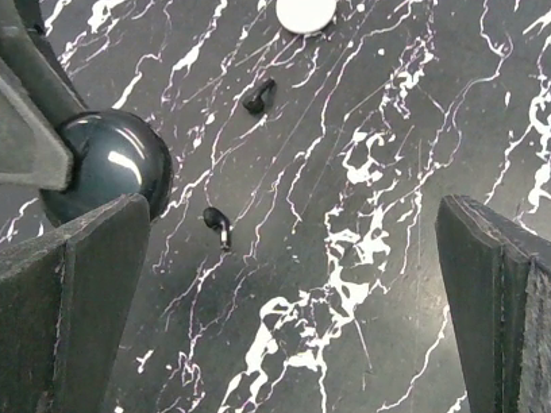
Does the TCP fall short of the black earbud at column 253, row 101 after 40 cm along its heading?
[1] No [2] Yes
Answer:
1
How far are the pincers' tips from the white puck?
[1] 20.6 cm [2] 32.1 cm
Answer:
2
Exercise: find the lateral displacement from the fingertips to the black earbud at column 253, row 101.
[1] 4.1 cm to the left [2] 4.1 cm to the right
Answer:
1
